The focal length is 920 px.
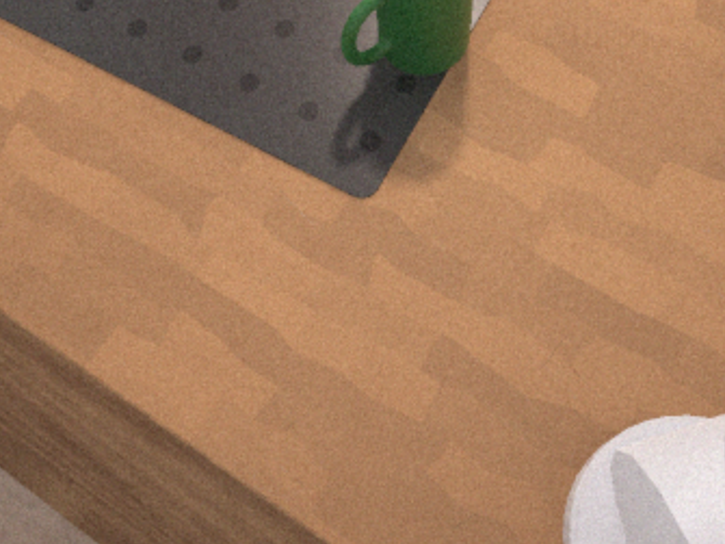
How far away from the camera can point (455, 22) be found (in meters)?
0.590

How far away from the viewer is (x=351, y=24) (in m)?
0.566

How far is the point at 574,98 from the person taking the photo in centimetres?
63.4

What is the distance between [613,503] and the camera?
20.69 inches

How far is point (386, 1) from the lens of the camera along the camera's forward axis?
0.565 meters

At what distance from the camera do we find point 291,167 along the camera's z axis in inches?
24.90

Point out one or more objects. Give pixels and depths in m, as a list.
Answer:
- mug [418, 16]: 0.571 m

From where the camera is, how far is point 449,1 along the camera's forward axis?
56.0 centimetres
